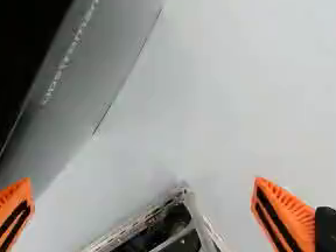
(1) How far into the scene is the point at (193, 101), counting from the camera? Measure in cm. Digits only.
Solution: 90.6
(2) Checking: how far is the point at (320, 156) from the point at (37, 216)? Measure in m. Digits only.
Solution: 0.964
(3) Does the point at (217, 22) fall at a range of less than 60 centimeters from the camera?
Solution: no
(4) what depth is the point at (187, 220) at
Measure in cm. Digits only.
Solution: 83.5
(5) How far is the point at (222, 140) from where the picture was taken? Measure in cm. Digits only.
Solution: 93.6
